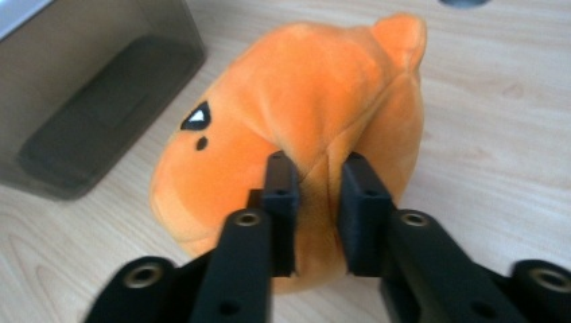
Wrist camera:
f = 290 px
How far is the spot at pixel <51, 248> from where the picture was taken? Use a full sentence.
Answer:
The spot at pixel <51, 248> sits 22.7 cm from the camera.
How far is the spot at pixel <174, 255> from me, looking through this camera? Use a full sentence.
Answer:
From the viewpoint of this photo, the spot at pixel <174, 255> is 20.1 cm away.
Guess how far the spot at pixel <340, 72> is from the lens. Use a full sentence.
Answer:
The estimated depth of the spot at pixel <340, 72> from the camera is 10.0 cm.
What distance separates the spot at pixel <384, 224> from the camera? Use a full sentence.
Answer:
From the viewpoint of this photo, the spot at pixel <384, 224> is 7.5 cm away.
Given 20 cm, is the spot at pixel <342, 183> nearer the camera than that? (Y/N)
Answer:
Y.
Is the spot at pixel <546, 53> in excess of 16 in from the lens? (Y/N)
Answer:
N.
